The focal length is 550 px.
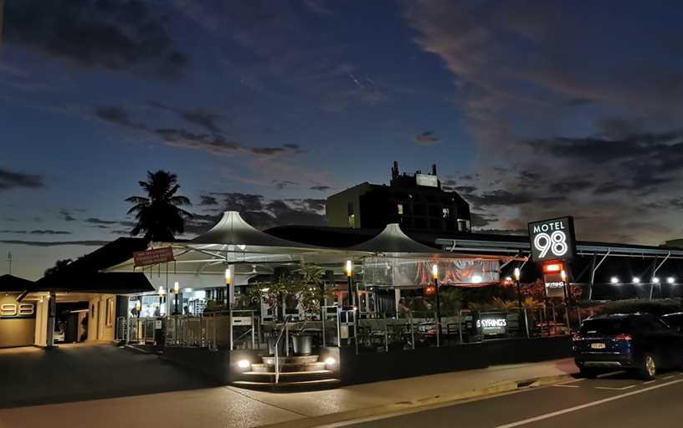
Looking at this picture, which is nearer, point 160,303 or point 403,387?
point 403,387

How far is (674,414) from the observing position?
29.2 ft

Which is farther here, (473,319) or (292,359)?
(473,319)

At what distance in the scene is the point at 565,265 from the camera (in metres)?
21.7

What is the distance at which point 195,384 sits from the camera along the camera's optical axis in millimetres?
13357

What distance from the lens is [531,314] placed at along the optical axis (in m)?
19.3

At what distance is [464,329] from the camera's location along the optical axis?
1739 cm

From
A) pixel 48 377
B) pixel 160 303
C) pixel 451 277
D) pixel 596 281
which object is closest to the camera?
pixel 48 377

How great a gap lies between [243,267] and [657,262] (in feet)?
142

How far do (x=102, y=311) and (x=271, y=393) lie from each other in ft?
76.4

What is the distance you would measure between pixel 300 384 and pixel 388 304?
12.6 metres

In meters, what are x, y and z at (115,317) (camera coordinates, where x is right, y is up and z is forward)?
(-11.97, -5.46, 28.88)

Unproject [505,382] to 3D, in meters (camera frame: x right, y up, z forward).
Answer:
(3.89, -4.01, 13.12)

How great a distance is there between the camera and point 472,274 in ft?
63.6

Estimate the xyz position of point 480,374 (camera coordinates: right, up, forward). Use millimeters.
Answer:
(3678, -4281, 14652)

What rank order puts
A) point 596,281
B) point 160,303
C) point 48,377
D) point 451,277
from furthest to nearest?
point 596,281, point 160,303, point 451,277, point 48,377

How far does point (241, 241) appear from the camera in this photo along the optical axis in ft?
52.1

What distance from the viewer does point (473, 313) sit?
56.2 ft

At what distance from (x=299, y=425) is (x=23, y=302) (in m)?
29.1

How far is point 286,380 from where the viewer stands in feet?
41.7

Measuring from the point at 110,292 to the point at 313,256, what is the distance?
44.5 feet

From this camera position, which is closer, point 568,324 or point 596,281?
point 568,324

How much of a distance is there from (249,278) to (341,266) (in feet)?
21.3
